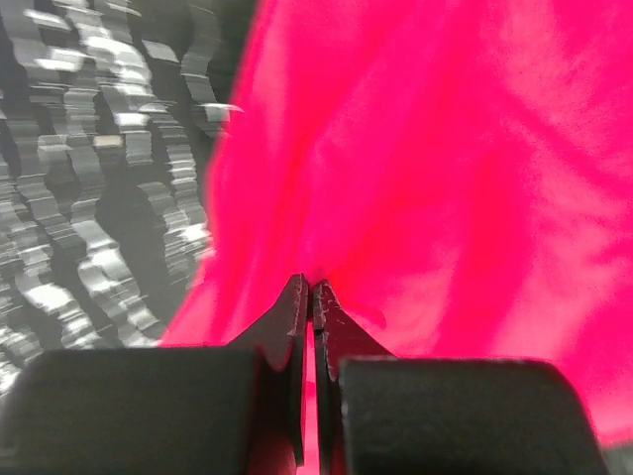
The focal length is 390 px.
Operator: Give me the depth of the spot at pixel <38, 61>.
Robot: 8.3 in.
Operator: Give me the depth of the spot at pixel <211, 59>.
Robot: 7.4 in.
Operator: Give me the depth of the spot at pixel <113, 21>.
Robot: 7.7 in.
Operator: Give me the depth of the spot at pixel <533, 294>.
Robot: 6.9 in.
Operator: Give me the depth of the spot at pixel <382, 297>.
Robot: 7.3 in.
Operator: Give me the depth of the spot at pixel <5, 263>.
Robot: 10.1 in.
